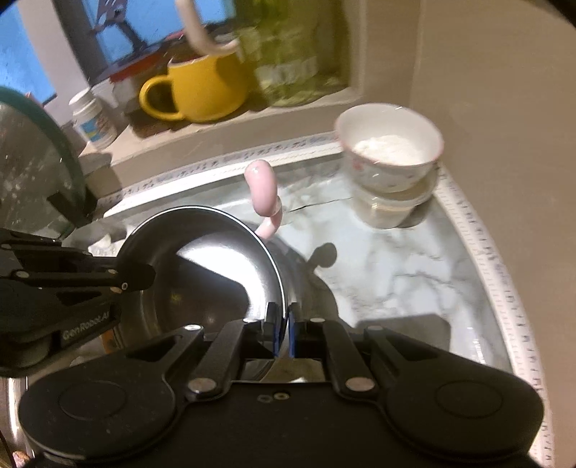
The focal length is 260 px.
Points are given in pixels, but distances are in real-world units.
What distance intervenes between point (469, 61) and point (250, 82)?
238mm

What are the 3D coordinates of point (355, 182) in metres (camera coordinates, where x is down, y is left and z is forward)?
(-0.064, -0.077, 0.271)

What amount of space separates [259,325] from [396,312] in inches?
8.39

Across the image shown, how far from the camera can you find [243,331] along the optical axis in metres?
0.093

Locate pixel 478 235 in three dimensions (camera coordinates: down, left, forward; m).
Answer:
(-0.007, -0.208, 0.229)

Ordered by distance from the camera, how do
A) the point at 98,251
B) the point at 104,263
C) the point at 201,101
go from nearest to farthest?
the point at 104,263, the point at 201,101, the point at 98,251

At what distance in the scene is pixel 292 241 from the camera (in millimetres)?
329

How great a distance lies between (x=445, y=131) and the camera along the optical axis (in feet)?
0.803

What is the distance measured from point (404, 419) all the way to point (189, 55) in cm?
31.9

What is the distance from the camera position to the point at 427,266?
28.7 cm

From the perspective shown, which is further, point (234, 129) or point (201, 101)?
point (234, 129)

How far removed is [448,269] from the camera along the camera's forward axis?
278mm

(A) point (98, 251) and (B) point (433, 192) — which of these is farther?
(A) point (98, 251)

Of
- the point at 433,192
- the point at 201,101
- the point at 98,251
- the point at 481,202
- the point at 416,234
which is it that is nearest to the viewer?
the point at 481,202

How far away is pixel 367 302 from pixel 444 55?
284 millimetres

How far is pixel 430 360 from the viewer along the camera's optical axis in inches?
2.39

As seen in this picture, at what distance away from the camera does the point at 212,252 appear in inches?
7.43

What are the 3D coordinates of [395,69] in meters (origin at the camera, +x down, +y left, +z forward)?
(-0.204, -0.133, 0.247)

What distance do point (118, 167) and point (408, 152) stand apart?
0.356 meters

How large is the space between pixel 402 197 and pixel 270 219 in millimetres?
165

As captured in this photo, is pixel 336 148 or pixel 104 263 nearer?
pixel 104 263

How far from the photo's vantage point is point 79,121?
25.8cm

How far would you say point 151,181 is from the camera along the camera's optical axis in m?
0.323
